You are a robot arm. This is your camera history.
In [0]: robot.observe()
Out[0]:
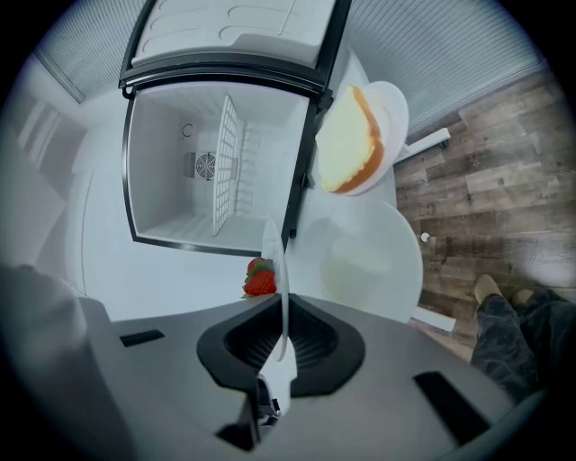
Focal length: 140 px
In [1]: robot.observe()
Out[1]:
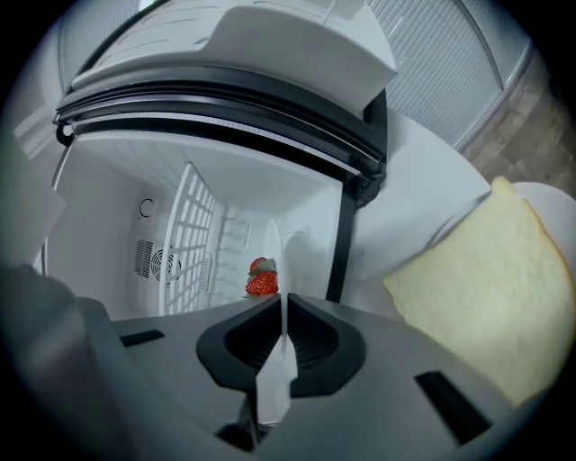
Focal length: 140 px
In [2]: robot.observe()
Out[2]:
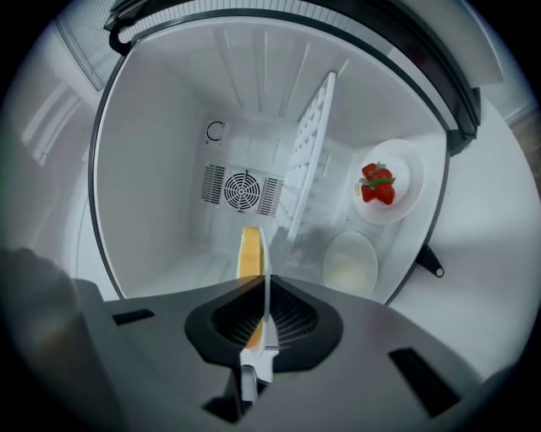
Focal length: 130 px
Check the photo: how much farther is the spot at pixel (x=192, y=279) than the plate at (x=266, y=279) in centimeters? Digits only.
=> 11.4
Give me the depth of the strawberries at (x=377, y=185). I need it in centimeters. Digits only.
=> 16.5
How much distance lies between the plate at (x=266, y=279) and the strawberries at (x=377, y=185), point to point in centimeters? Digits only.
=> 21.0
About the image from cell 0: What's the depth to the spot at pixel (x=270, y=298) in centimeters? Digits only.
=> 9.6
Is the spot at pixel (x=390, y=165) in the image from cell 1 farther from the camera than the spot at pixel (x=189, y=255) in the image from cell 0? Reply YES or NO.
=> NO
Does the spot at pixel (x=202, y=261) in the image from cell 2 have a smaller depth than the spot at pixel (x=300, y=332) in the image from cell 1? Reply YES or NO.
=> NO
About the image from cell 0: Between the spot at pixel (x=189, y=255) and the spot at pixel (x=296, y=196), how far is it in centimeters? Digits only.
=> 62.1
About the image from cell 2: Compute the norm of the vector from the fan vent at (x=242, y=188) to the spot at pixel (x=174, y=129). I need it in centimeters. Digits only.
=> 17.8
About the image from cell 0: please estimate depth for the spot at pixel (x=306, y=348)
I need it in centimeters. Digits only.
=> 7.5
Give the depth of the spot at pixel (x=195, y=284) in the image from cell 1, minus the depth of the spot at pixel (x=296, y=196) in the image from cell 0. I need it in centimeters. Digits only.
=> -8.6
